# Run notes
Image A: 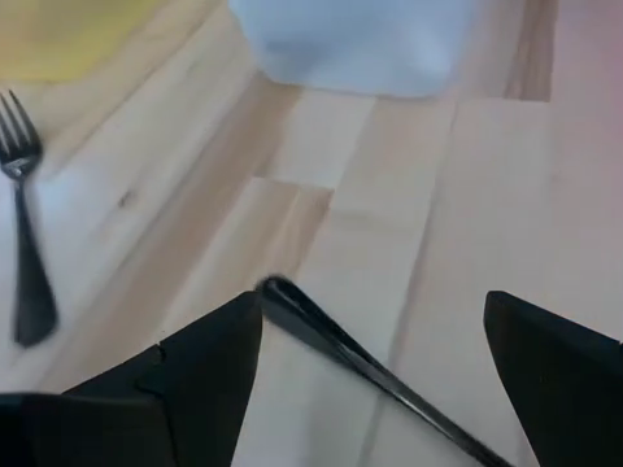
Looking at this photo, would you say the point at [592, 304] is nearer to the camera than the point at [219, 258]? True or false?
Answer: true
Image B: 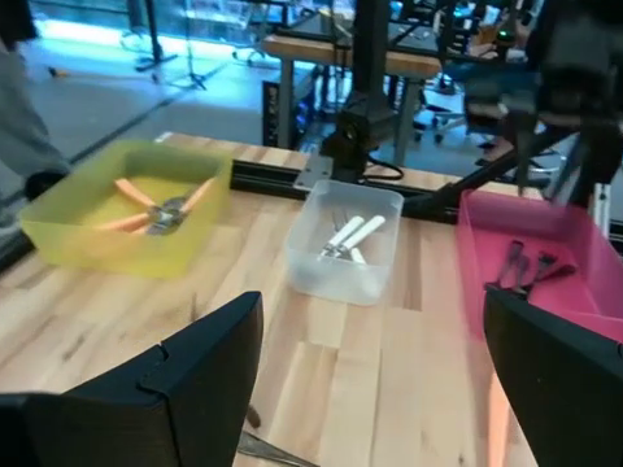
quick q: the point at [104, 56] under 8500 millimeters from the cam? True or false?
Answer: true
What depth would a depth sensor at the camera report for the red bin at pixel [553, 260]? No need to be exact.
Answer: roughly 577 millimeters
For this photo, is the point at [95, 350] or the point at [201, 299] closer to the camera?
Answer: the point at [95, 350]
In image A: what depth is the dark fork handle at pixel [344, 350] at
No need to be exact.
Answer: roughly 144 millimeters
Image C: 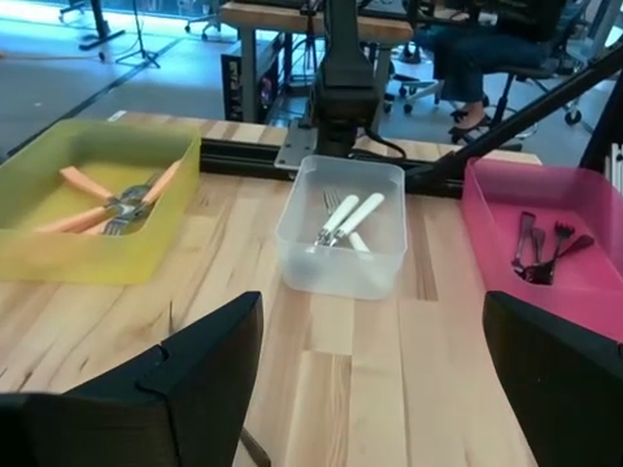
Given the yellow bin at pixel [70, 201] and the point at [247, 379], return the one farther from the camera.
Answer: the yellow bin at pixel [70, 201]
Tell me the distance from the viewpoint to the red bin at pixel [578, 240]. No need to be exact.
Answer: roughly 512 millimeters
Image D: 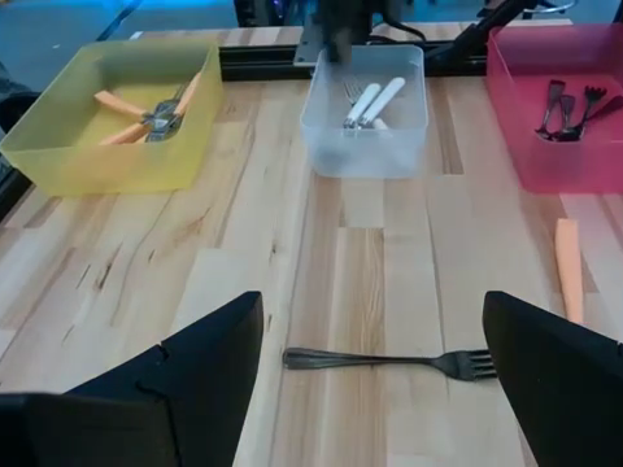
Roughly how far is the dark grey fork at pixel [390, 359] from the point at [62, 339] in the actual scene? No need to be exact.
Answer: roughly 266 millimeters
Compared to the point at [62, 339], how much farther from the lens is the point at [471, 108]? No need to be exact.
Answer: roughly 172 millimeters
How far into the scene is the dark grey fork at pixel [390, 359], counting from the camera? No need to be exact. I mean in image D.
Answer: roughly 311 millimeters
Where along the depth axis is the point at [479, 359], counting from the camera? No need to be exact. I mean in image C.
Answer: roughly 371 millimeters
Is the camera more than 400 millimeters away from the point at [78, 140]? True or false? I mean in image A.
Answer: false
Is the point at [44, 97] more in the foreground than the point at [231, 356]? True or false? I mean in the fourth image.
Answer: false
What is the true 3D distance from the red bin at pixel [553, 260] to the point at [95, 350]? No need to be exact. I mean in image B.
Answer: roughly 583 millimeters
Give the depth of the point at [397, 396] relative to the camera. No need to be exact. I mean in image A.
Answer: roughly 131 millimeters
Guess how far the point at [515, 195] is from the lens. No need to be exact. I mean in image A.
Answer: roughly 172 millimeters
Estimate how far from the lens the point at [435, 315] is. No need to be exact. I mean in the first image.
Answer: roughly 147 millimeters
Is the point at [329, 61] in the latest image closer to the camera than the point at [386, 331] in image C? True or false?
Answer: false
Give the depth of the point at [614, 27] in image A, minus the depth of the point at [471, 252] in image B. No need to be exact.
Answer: -269 millimeters
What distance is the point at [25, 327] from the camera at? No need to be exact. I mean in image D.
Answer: roughly 366 millimeters
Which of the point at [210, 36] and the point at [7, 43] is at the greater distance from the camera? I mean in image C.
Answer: the point at [210, 36]
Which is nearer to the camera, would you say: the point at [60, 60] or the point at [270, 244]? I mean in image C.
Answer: the point at [270, 244]
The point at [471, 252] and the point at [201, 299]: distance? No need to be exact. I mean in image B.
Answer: roughly 325 millimeters
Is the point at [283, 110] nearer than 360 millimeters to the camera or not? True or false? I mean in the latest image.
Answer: false
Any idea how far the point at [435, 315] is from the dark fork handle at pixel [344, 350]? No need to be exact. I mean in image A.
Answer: roughly 34 millimeters
